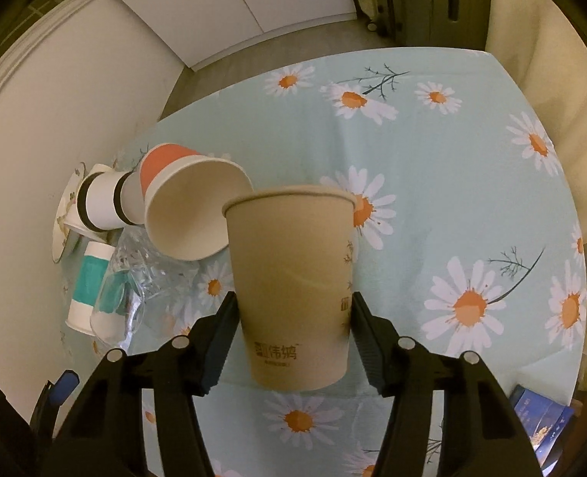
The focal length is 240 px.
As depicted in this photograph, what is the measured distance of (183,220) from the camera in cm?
13.7

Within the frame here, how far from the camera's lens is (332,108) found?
17.3 cm

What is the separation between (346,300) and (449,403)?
6.4 cm

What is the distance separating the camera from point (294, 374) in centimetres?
9.1

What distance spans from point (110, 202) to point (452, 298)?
0.285 meters

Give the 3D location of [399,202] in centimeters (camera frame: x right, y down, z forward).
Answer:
(6.8, -2.3, 14.0)

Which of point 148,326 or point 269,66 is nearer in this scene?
point 148,326

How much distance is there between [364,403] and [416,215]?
0.123m

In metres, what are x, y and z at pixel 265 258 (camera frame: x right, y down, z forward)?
(-0.011, 0.008, 0.091)

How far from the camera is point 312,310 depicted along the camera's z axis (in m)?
0.091

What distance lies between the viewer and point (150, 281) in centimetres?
13.0

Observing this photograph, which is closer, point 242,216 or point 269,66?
point 242,216

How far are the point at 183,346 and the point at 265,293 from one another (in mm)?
39

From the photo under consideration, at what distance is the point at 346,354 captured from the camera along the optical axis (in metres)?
0.104

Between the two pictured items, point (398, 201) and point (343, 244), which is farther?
point (398, 201)

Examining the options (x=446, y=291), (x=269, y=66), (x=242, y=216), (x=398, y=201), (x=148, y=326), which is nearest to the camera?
(x=242, y=216)

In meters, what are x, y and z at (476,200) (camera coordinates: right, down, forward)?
(0.122, -0.025, 0.120)

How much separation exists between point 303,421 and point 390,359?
0.102 m

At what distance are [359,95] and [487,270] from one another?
0.166 meters

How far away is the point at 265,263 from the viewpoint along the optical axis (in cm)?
9.1

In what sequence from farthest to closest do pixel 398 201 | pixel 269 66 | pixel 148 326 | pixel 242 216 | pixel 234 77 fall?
pixel 234 77, pixel 269 66, pixel 148 326, pixel 398 201, pixel 242 216

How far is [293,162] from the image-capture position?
0.173 m

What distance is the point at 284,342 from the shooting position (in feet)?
0.299
